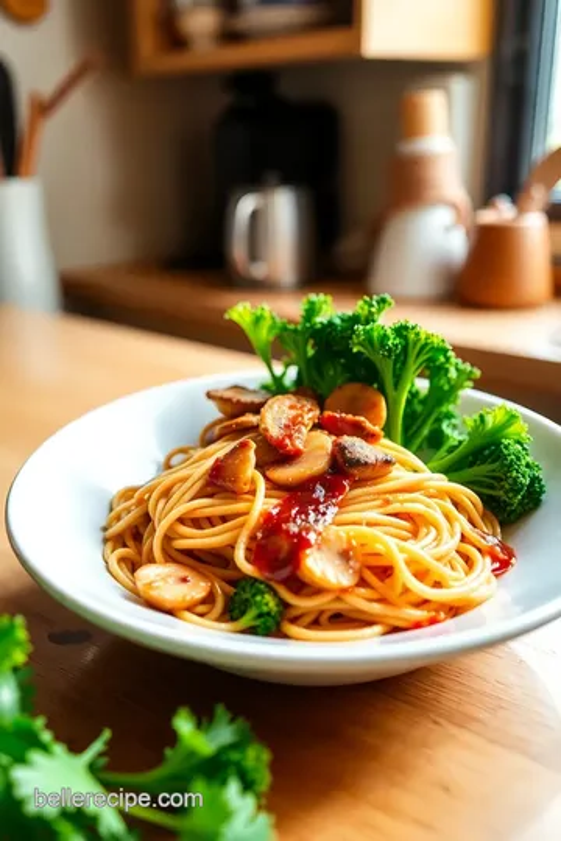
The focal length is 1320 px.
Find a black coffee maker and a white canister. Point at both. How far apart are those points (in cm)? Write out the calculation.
Black coffee maker: at (276, 151), depth: about 151.4 cm
White canister: at (423, 207), depth: about 130.3 cm
Difference in the image plane: about 17.5 cm
Depth difference = 151.4 - 130.3 = 21.1 cm
Straight-line distance = sqrt(difference in the image plane^2 + depth difference^2) = sqrt(17.5^2 + 21.1^2) = 27.4 cm
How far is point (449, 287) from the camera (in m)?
1.32
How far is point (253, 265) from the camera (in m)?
1.41
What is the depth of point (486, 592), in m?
0.70
